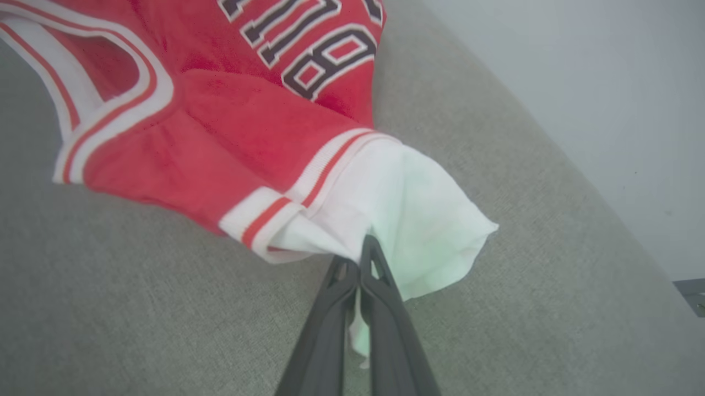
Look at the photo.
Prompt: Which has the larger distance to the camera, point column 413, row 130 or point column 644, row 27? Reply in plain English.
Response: Between point column 644, row 27 and point column 413, row 130, the one that lies farther from the camera is point column 644, row 27.

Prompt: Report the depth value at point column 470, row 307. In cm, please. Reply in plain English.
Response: The distance between the lens and point column 470, row 307 is 17 cm.

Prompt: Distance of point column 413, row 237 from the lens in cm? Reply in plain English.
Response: Point column 413, row 237 lies at roughly 12 cm from the camera.

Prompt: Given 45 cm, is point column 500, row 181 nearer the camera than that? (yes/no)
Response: yes

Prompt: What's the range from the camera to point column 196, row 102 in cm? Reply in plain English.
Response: Looking through the camera, point column 196, row 102 is about 15 cm away.

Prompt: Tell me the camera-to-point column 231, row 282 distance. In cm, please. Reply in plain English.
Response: The estimated depth of point column 231, row 282 from the camera is 15 cm.

